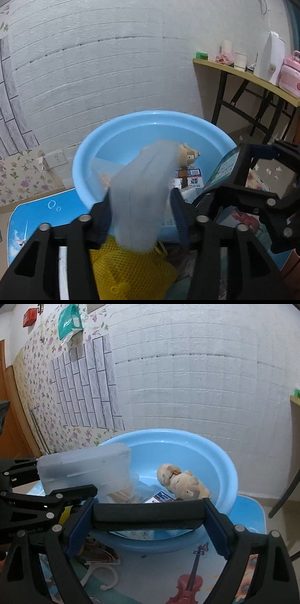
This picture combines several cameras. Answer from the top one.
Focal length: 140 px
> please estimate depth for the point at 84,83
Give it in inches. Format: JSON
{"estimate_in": 20.0}
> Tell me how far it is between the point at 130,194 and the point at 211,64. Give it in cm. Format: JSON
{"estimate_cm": 71.0}
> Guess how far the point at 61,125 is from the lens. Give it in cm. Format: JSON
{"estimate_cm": 56.2}
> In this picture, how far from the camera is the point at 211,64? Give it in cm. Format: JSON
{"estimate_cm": 55.2}
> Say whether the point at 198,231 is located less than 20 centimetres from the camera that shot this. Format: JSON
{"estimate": true}
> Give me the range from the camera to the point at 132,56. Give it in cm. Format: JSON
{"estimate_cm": 52.5}
